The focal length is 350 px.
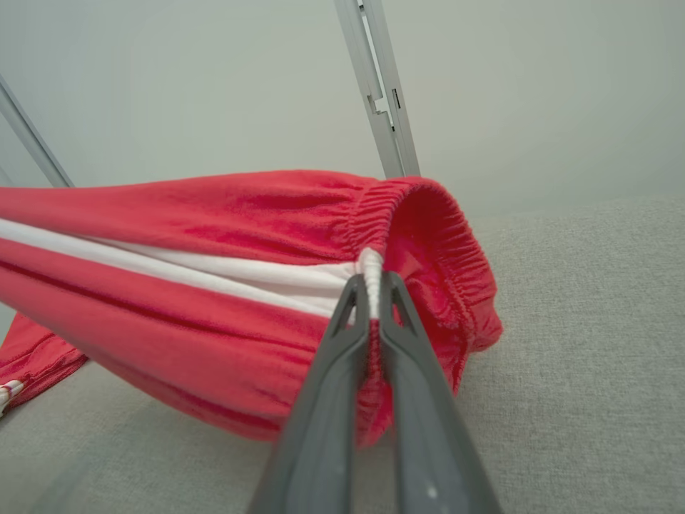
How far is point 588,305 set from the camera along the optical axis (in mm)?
229

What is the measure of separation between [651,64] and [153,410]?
76.5 centimetres

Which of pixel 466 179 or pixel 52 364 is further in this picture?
pixel 466 179

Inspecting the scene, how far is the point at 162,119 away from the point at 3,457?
0.737 m

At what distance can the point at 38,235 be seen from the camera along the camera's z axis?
0.149 m

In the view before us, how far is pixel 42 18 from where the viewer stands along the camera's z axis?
31.77 inches

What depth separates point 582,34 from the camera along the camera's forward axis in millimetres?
492

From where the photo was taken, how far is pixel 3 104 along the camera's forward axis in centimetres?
96.8

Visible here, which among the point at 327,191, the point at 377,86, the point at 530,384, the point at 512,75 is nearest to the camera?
the point at 327,191

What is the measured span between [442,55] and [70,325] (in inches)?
24.81

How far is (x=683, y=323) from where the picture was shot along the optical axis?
0.194 meters

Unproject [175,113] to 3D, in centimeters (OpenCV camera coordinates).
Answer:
(-38.3, -33.2, 82.2)

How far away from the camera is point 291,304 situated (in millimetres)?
117

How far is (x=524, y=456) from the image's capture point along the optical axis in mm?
168

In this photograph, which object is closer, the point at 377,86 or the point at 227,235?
the point at 227,235

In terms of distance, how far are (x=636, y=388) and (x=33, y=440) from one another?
0.480 meters

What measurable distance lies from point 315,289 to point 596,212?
0.343m

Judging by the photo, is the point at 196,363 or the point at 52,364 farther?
the point at 52,364

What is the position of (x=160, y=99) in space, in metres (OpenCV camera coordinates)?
(-0.416, -0.361, 0.818)

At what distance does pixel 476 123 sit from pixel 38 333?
72.1cm

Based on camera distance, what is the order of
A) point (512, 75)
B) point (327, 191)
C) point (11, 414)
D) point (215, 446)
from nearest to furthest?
point (327, 191) → point (215, 446) → point (11, 414) → point (512, 75)

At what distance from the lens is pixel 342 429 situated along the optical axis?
0.199 feet

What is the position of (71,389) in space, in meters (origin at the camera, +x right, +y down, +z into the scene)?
(-0.283, 0.139, 0.375)
